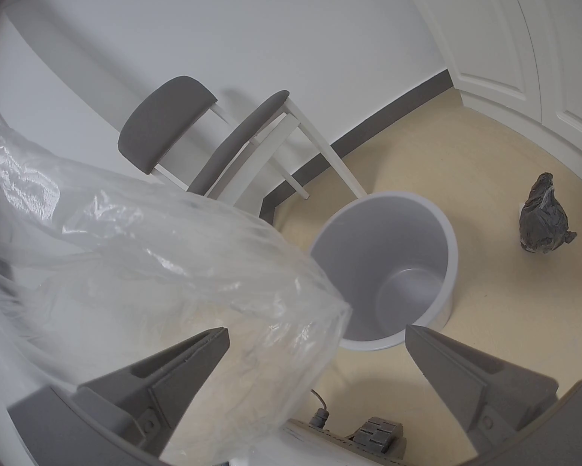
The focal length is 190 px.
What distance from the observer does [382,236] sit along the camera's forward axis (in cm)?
33.4

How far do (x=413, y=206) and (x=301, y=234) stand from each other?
59.7 cm

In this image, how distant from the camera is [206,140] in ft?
2.893

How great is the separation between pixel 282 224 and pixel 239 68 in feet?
2.443

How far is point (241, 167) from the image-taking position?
414mm

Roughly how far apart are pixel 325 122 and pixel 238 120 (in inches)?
15.96

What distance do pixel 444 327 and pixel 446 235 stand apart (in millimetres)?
253

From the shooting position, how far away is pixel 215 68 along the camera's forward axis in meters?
0.648

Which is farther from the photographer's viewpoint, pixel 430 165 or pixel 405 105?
pixel 405 105

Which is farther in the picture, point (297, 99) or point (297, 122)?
point (297, 99)

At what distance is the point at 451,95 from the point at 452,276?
0.961m

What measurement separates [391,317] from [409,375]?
0.131 metres

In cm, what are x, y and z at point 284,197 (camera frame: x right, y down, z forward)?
(-4.2, -20.7, 111.3)

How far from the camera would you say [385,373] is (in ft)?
1.044

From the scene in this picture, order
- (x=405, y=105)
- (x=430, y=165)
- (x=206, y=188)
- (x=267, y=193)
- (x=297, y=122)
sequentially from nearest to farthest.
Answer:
(x=206, y=188) → (x=297, y=122) → (x=430, y=165) → (x=405, y=105) → (x=267, y=193)

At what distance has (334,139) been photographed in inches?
34.02

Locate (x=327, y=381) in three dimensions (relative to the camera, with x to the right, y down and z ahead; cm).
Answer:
(8.0, 36.6, 40.1)

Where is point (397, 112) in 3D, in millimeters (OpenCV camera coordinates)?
(481, -566, 729)

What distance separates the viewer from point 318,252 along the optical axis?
1.098ft

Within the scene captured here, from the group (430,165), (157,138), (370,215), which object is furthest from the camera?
(157,138)

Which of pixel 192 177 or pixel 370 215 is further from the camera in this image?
pixel 192 177

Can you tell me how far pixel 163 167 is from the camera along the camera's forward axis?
26.90 inches

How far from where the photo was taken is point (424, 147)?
1.825 feet
